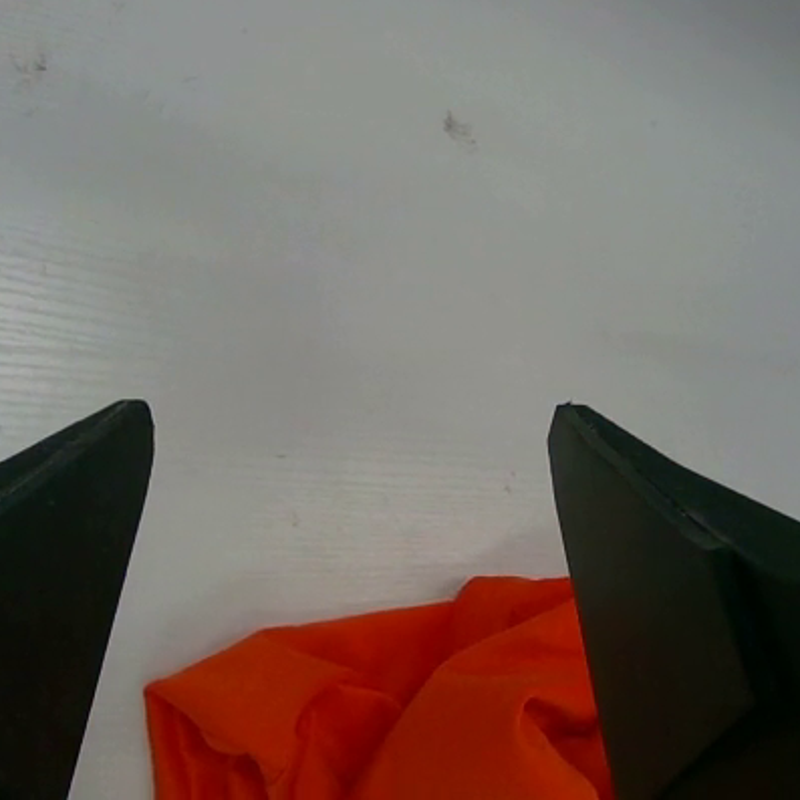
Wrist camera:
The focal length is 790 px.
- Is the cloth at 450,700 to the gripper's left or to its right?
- right
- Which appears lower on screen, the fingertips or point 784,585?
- point 784,585
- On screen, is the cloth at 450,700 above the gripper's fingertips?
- no
